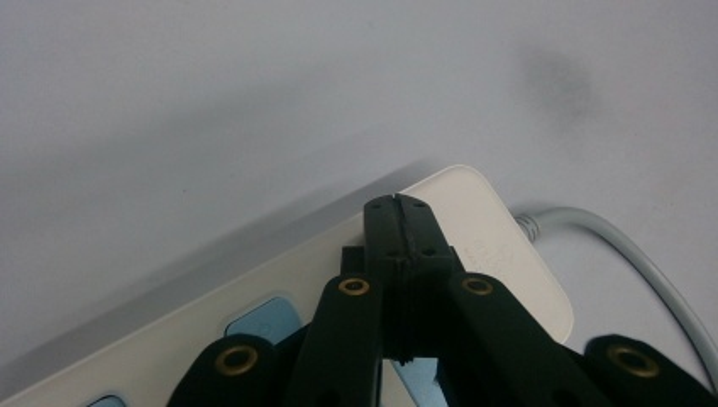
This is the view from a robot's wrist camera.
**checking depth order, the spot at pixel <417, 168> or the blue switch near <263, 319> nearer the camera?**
blue switch near <263, 319>

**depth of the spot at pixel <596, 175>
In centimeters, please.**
19.6

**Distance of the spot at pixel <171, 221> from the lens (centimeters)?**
12.7

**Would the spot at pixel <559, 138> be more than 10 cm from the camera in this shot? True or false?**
true

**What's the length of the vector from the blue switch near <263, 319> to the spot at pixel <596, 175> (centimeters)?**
18.8

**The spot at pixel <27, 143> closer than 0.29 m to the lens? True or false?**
true

